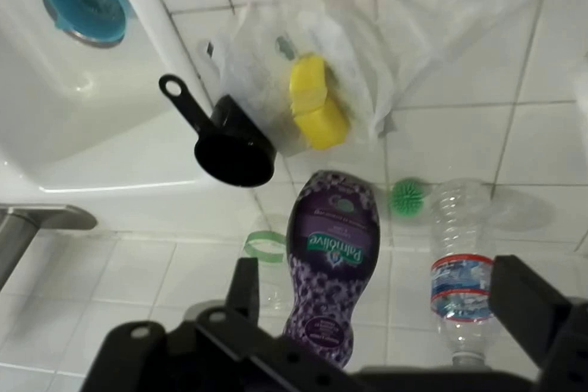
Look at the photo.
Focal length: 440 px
To fit around the green bristly ball, the fingers should spread four centimetres.
The real-world width of the yellow sponge is close to four centimetres.
Comparing the yellow sponge and the purple dish soap bottle, the smaller distance from the camera belongs to the yellow sponge.
Along its longest axis, the yellow sponge measures eight centimetres.
Relative to the camera, the black cup sits at a depth of forty-two centimetres.
